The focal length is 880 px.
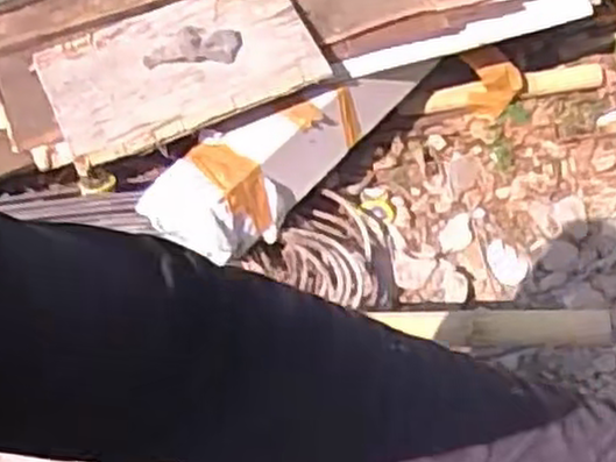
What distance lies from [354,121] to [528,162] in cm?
40.6

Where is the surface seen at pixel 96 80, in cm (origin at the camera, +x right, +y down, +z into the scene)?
(-38.8, -27.5, 164.3)

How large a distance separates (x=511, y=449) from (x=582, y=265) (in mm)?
1285

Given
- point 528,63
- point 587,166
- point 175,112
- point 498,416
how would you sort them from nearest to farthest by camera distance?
point 498,416 < point 175,112 < point 587,166 < point 528,63

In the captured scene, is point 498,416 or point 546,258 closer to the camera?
point 498,416

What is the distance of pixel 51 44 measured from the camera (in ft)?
5.58

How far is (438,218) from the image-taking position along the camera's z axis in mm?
1769

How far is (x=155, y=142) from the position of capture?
157.1cm

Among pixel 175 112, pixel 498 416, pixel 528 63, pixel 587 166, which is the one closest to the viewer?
pixel 498 416

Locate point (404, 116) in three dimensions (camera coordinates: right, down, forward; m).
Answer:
(0.201, -0.237, 1.834)

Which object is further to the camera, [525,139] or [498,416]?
[525,139]

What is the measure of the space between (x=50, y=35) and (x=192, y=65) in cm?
31.4

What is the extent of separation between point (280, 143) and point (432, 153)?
0.38 m

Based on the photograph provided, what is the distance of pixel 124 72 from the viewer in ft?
5.42

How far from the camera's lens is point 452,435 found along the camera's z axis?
1.528 feet

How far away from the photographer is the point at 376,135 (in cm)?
182.1

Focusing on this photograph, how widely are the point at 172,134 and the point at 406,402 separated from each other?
3.852ft

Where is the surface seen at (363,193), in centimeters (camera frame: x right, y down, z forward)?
(11.3, -7.5, 177.9)

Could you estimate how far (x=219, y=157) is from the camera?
5.187ft

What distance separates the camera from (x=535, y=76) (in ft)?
6.17

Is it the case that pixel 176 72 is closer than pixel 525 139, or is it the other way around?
pixel 176 72

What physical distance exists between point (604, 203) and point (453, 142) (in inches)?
13.03

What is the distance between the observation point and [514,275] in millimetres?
1696
